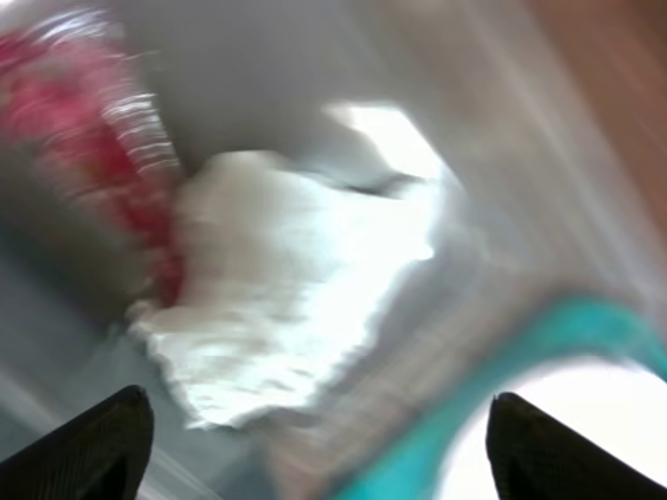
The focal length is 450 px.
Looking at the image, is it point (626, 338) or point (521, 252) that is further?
point (626, 338)

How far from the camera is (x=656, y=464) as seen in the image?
0.320 meters

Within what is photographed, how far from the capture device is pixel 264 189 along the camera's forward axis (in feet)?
0.682

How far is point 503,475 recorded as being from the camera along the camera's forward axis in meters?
0.089

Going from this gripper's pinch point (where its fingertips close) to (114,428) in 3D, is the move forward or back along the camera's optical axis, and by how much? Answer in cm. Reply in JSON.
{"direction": "back", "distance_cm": 1.8}

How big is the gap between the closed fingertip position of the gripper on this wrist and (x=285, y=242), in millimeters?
124

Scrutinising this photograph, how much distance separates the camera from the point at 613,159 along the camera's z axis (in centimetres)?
27.2

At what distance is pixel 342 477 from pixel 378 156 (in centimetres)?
19.5

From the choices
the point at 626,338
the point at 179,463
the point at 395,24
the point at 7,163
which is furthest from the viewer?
the point at 626,338

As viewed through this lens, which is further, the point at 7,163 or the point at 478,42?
the point at 478,42

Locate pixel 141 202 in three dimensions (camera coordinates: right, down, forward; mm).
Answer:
(-91, -23, 210)

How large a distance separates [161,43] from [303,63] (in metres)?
0.068

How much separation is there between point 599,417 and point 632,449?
42 mm

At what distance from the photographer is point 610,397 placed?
304 mm

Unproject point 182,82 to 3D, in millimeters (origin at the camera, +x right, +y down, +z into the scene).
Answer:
(-73, -81, 216)

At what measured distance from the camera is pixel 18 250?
0.216 metres

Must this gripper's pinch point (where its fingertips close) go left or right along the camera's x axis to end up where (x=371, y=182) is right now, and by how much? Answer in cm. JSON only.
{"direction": "right", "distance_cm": 2.4}

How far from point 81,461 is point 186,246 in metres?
0.150

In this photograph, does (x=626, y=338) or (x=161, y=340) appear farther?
(x=626, y=338)

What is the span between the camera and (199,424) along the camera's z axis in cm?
25.4

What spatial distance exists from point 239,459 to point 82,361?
0.105 metres

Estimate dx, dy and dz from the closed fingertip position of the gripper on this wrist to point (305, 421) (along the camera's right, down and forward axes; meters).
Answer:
(-0.013, 0.066, 0.167)

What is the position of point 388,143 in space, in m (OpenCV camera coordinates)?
(0.029, -0.056, 0.241)

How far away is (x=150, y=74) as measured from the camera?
8.37 inches

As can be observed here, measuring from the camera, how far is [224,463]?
10.32 inches

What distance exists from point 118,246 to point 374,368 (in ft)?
0.506

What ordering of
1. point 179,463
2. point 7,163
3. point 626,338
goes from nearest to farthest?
point 7,163
point 179,463
point 626,338
